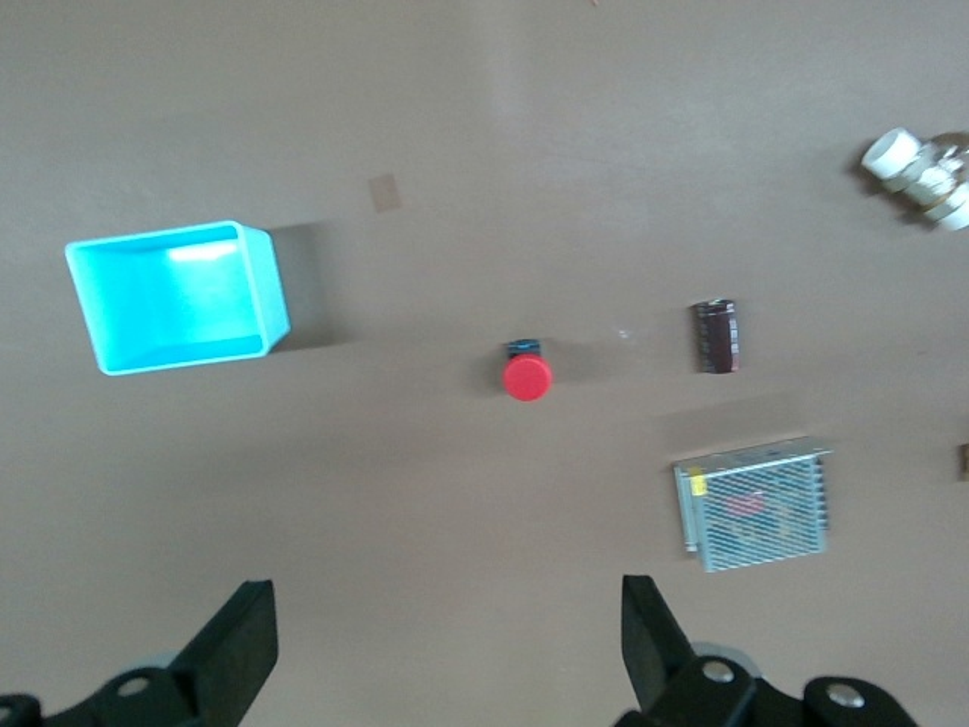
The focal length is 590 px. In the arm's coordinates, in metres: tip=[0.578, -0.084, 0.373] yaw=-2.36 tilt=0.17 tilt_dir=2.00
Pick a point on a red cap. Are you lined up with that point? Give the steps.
Red cap: at (526, 371)
Where the gripper would land: (502, 334)
Offset right in the picture: about 0.021 m
Offset up in the picture: about -0.017 m
Picture right, in the arm's axes = (cos(yaw), sin(yaw)) = (cos(-2.36), sin(-2.36)) = (-0.710, -0.704)
Picture up, in the arm's axes = (-sin(yaw), cos(yaw)) = (0.704, -0.710)
Move = offset right * picture right + offset up * picture up = 0.021 * (-0.710, -0.704) + (-0.017) * (0.704, -0.710) = (-0.027, -0.003) m
Goal = tip + move = (0.578, -0.084) + (-0.027, -0.003) = (0.551, -0.087) m
Distance to move = sqrt((-0.027)^2 + (-0.003)^2) = 0.027 m
Lined up (within 0.02 m)? 0.027 >= 0.02, so no
